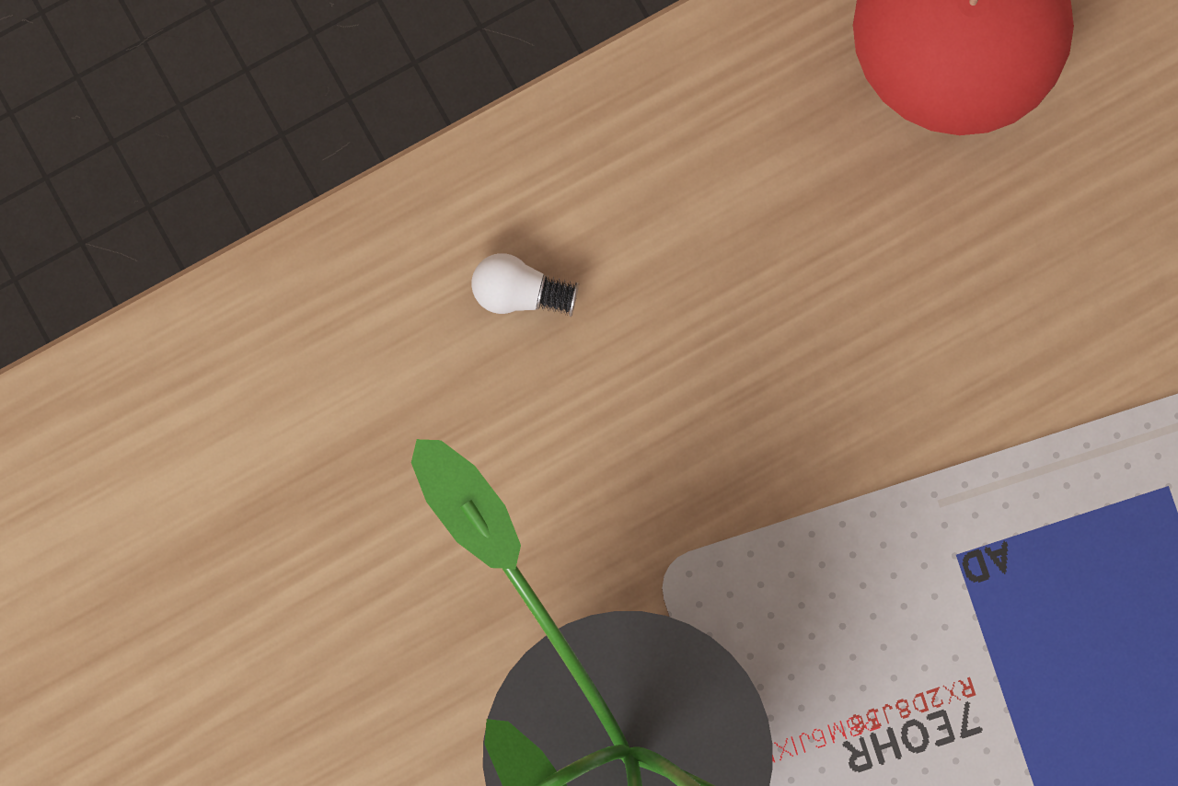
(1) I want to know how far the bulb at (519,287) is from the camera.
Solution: Roughly 4.1 ft from the viewpoint.
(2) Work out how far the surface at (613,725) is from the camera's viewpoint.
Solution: About 3.7 ft from the camera.
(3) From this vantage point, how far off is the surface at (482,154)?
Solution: Roughly 4.2 ft.
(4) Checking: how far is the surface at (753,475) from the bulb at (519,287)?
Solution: Roughly 0.3 ft.
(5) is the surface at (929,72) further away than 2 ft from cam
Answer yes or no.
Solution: yes
